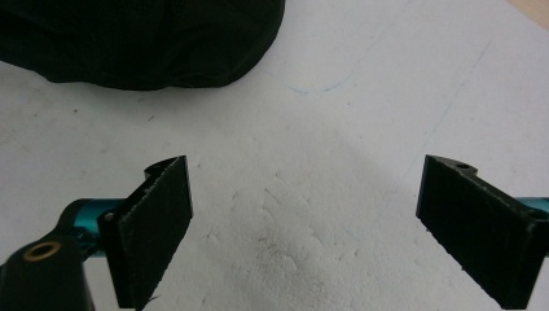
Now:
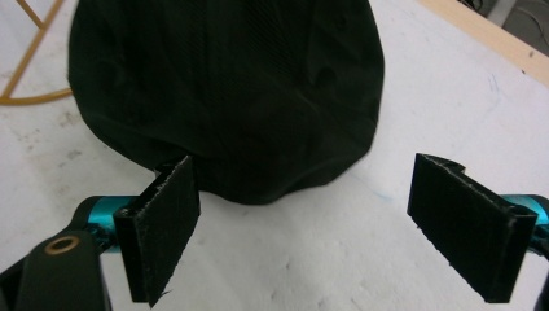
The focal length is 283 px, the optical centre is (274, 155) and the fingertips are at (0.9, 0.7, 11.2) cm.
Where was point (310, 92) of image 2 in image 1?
out of view
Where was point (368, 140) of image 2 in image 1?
[275, 32]
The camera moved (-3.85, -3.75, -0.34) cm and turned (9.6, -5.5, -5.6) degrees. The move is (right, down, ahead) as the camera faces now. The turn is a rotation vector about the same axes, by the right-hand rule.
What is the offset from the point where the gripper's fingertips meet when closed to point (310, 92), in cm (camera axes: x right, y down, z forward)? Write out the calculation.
Same point in image 1: out of view, so can't triangulate
Estimated depth ≈ 15.5 cm
Right of the camera = (x − centre x) × depth ÷ focal length = (310 − 274) × 15.5 ÷ 283 = 2.0 cm
Down from the camera = (y − centre y) × depth ÷ focal length = (92 − 155) × 15.5 ÷ 283 = -3.5 cm
From the fingertips = (right, down, depth) − fingertips = (2.0, -3.5, 15.5) − (0.9, 0.7, 11.2) = (1.1, -4.2, 4.3) cm
Between the fingers? no
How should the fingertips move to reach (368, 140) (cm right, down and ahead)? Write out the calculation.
Same point in image 1: (275, 32)
Lens distortion: small
Corrected for the turn = (275, 32) rotated by (-9.6, 5.5, 5.6) degrees = (311, 86)
Shift in x = 311 − 368 = -57 px
Pixels from centre = 311 − 274 = 37 px
Depth = (focal length × move right − pixels from centre × move ahead) ÷ shift = (283 × (-3.85) − 37 × (-0.34)) ÷ (-57) = (-1089.55 − (-12.58)) ÷ (-57) = -1076.97 ÷ (-57) = 18.9 cm
Right of the camera = (x − centre x) × depth ÷ focal length = (368 − 274) × 18.9 ÷ 283 = 6.3 cm
Down from the camera = (y − centre y) × depth ÷ focal length = (140 − 155) × 18.9 ÷ 283 = -1.0 cm
From the fingertips = (right, down, depth) − fingertips = (6.3, -1.0, 18.9) − (0.9, 0.7, 11.2) = (5.4, -1.7, 7.7) cm
Between the fingers? no
